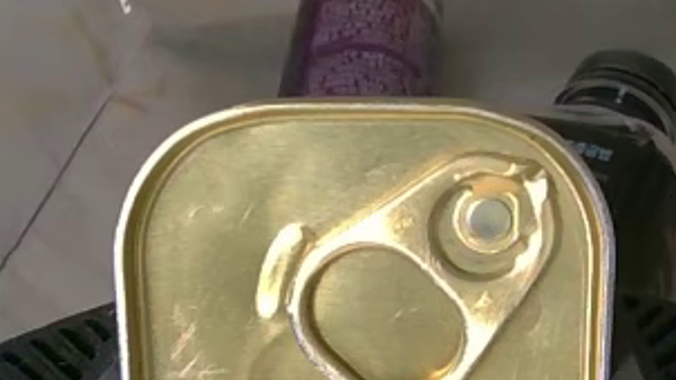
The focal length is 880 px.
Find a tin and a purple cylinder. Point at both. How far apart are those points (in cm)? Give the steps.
Tin: pixel (365, 287), depth ≈ 9.6 cm
Purple cylinder: pixel (372, 7), depth ≈ 31.5 cm
Difference across the image ≈ 9.3 cm
Depth difference = 31.5 - 9.6 = 21.9 cm
Distance = sqrt(difference across the image^2 + depth difference^2) = sqrt(9.3^2 + 21.9^2) = 23.8 cm
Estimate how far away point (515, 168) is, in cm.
9.7
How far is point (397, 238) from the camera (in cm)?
9.6
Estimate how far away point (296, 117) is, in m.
0.094
